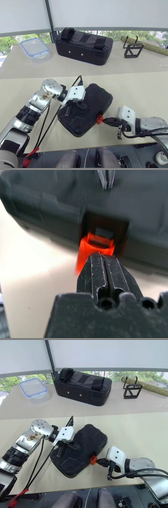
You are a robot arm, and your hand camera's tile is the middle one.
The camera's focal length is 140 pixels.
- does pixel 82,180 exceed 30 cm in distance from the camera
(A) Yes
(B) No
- (B) No
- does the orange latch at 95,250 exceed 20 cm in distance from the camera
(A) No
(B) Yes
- (A) No
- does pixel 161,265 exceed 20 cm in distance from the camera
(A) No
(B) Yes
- (A) No
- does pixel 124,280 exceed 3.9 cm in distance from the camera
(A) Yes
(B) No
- (A) Yes
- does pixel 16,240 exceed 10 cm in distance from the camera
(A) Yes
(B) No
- (A) Yes
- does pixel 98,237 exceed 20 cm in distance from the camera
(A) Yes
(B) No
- (B) No
